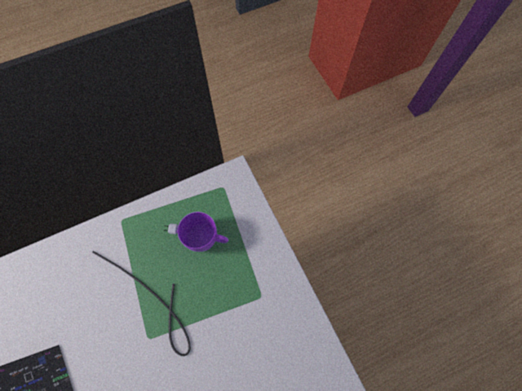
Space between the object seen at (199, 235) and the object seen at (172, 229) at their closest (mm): 24
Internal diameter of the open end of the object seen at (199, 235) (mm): 97
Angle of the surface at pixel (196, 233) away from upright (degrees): 90
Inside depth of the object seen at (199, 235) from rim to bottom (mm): 78
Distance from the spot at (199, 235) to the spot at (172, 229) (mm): 77
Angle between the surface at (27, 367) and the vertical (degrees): 44
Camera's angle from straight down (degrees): 21
